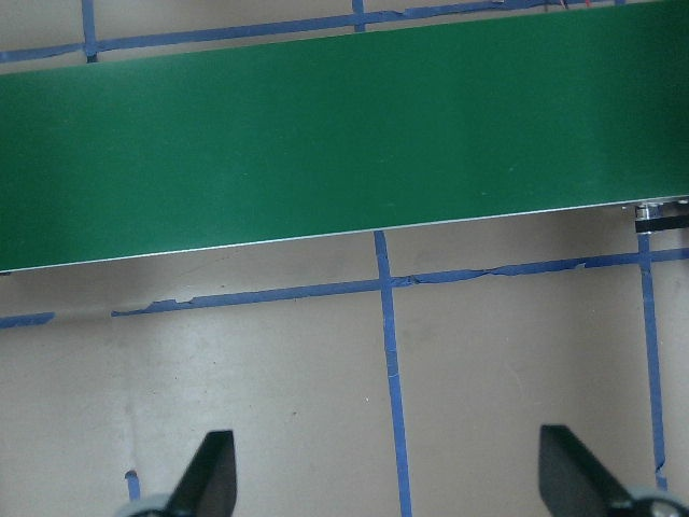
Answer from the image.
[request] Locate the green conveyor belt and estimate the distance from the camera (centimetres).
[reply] (345, 141), 38.3 centimeters
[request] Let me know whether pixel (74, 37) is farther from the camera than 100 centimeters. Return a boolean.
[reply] False
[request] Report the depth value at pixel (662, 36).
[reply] 37.8 centimeters
